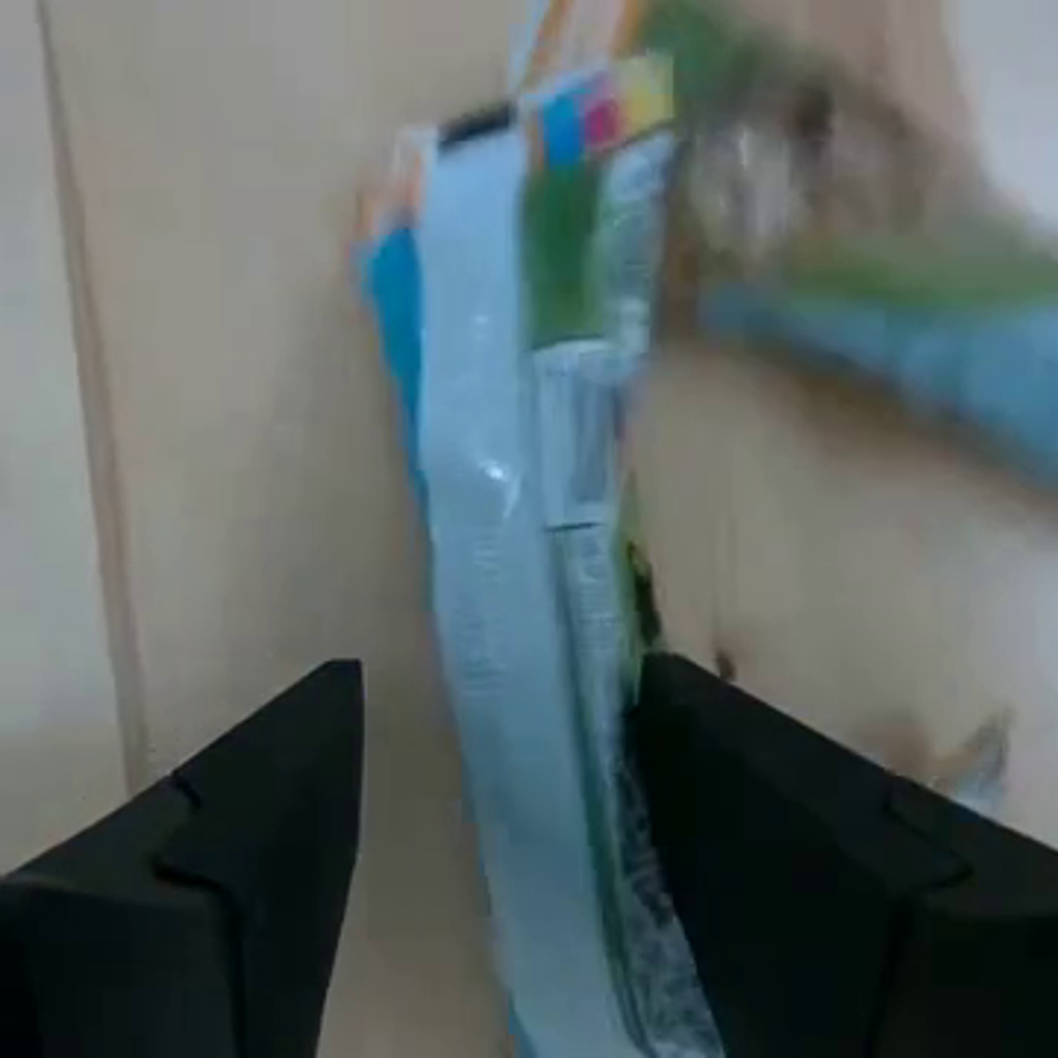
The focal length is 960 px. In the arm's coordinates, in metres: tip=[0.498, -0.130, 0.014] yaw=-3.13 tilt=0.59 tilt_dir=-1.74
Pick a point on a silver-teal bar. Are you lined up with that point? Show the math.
Silver-teal bar: at (527, 618)
Spot straight below the gripper: (508, 704)
Offset right in the image: about -0.001 m
Offset up in the image: about 0.008 m
Image right, in the arm's axes = (cos(yaw), sin(yaw)) = (cos(-3.13), sin(-3.13)) = (-1.000, -0.012)
Image up, in the arm's axes = (-sin(yaw), cos(yaw)) = (0.012, -1.000)
Move = offset right * image right + offset up * image up = -0.001 * (-1.000, -0.012) + 0.008 * (0.012, -1.000) = (0.001, -0.008) m
New position = tip + move = (0.498, -0.130) + (0.001, -0.008) = (0.499, -0.138) m
Length of the move = sqrt(0.001^2 + (-0.008)^2) = 0.008 m
Lined up (within 0.02 m)? 0.008 < 0.02, so yes
